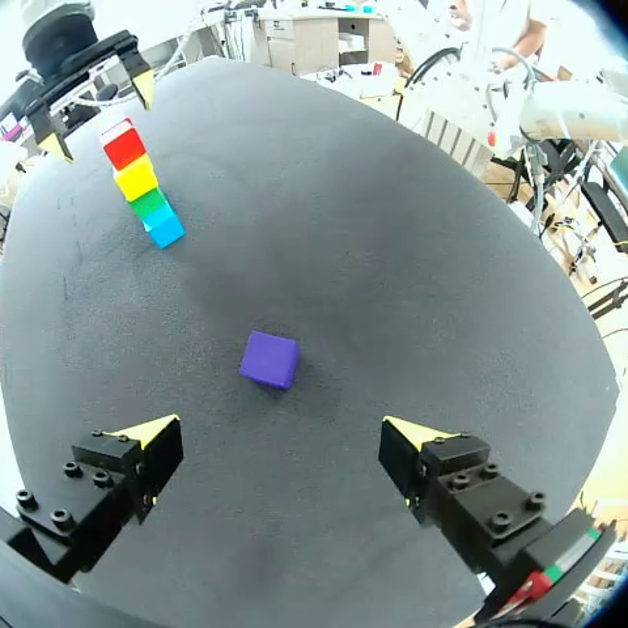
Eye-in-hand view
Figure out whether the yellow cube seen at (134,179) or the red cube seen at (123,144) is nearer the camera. the red cube
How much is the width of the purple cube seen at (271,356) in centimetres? 3.3 cm
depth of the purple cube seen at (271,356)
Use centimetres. 17.3 cm
